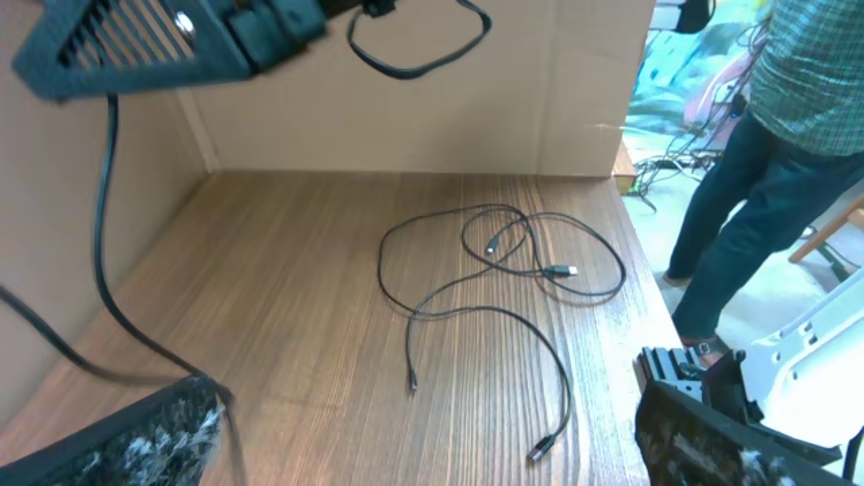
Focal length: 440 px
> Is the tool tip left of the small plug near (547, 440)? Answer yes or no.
yes
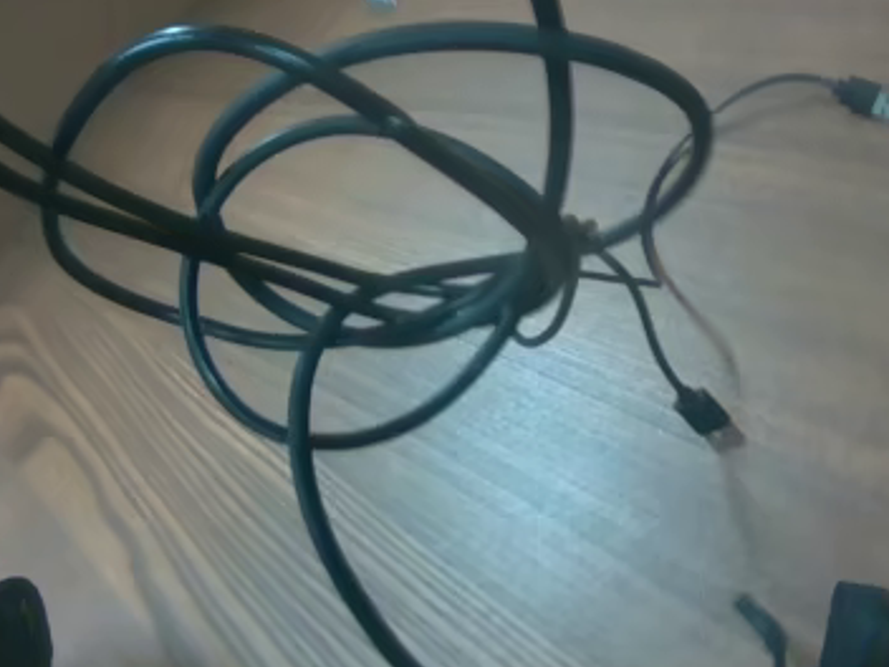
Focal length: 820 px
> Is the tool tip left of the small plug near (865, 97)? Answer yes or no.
yes
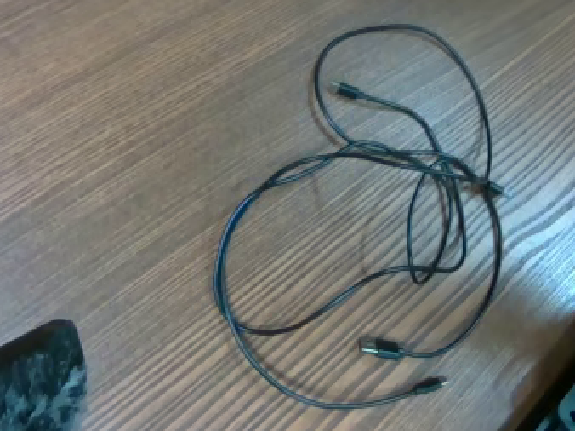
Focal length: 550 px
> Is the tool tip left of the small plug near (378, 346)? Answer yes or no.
yes
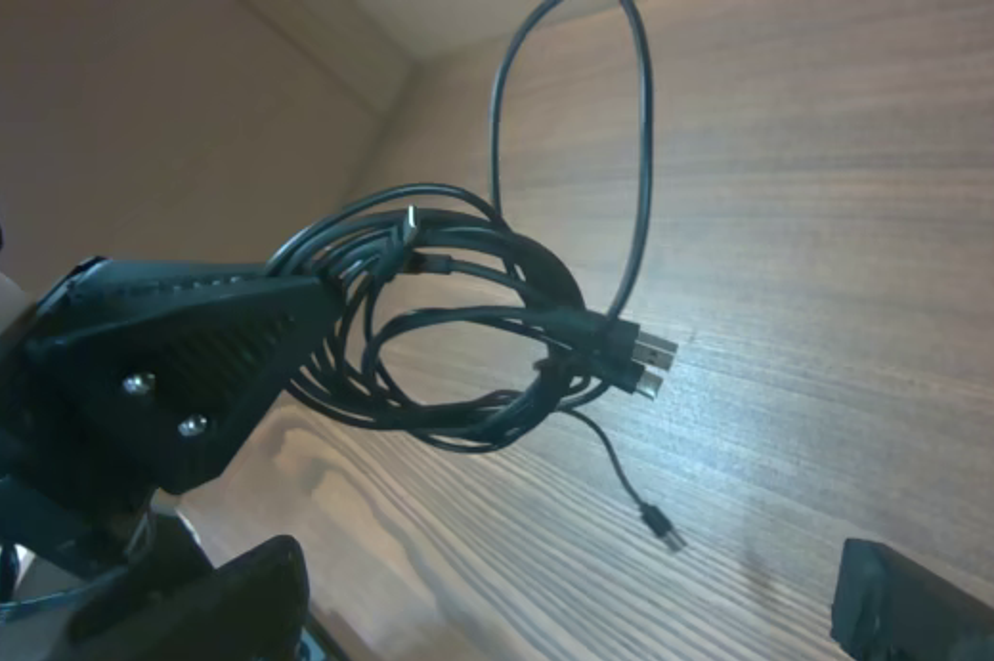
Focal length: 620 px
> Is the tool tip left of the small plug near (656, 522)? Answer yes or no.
yes
